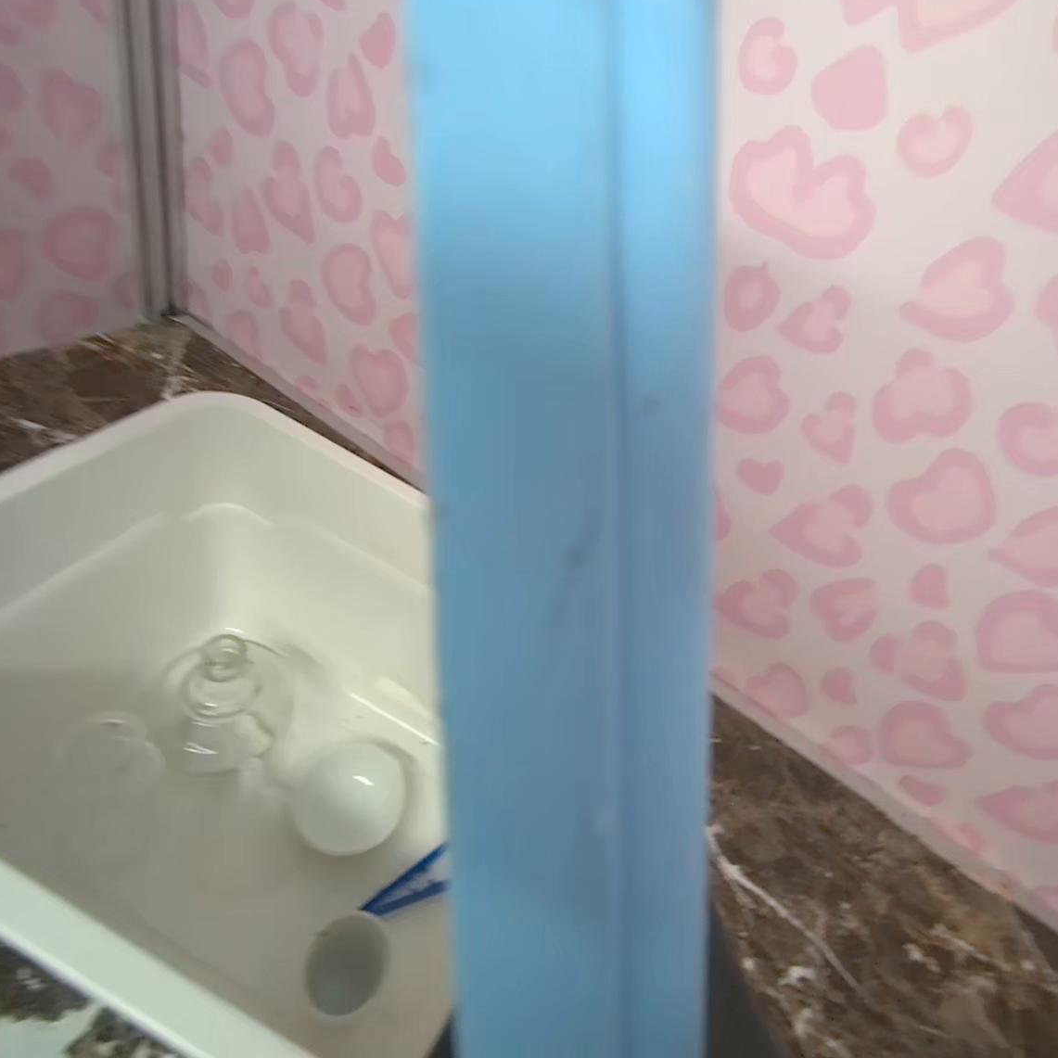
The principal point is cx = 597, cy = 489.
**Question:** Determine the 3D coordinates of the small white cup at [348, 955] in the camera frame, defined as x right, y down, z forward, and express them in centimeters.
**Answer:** (-13.4, 22.6, 33.2)

